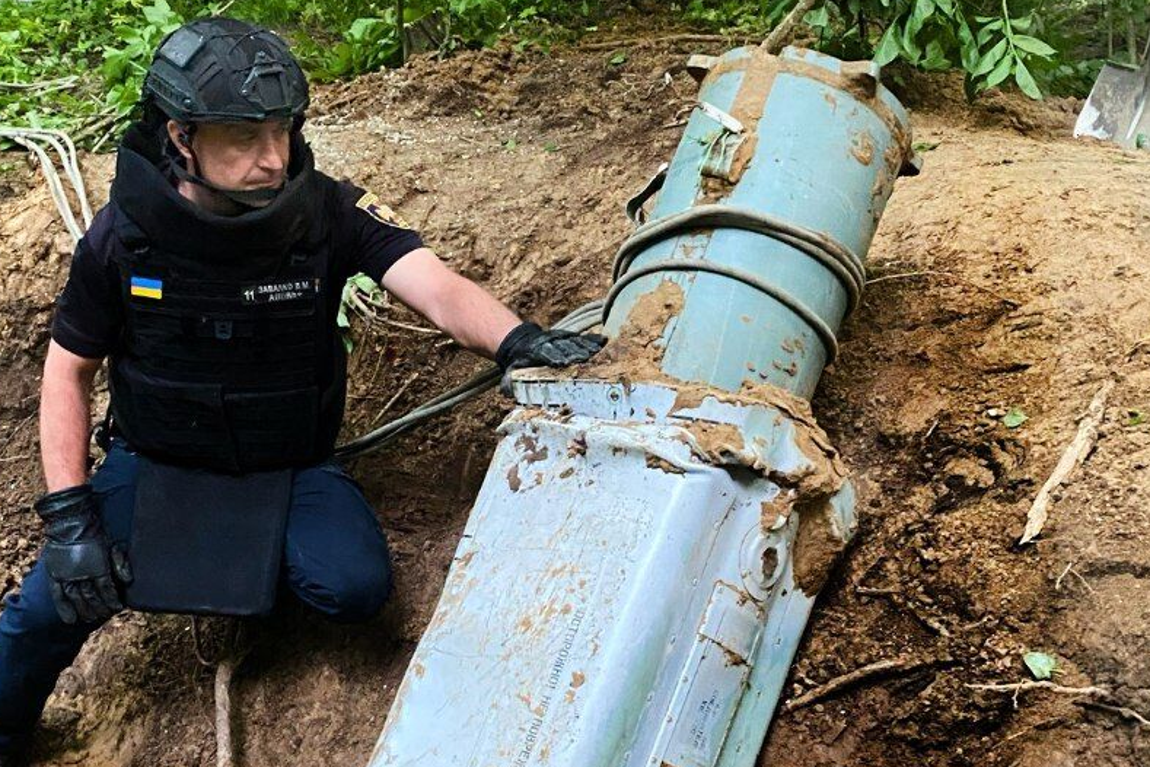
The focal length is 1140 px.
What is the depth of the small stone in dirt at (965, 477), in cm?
214.3
